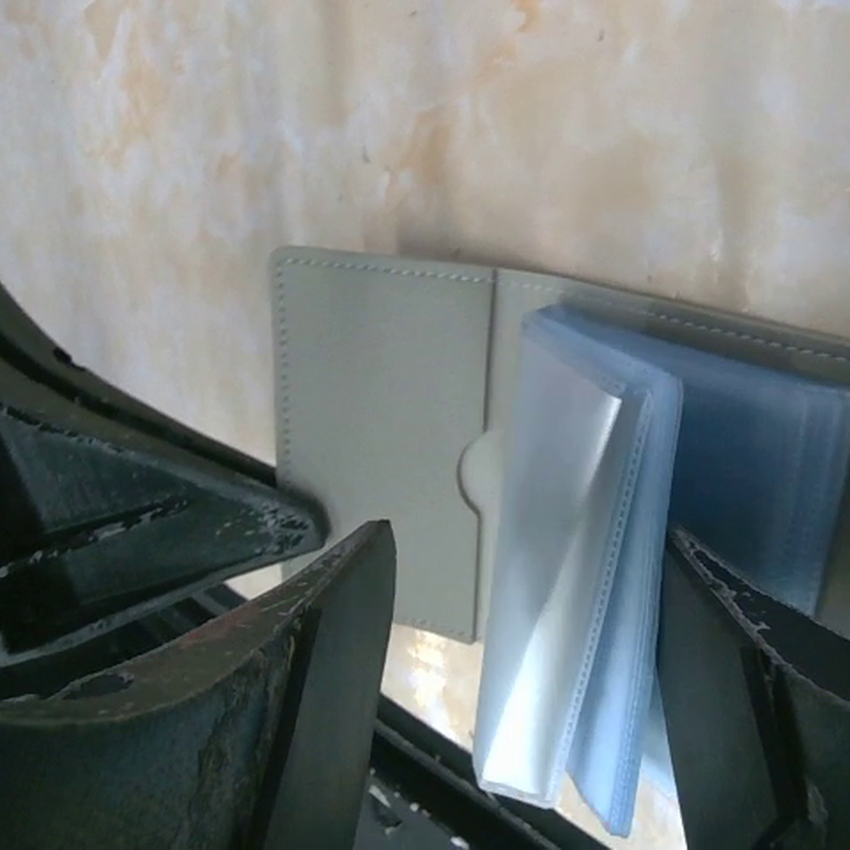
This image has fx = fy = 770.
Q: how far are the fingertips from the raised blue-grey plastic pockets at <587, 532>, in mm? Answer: 16
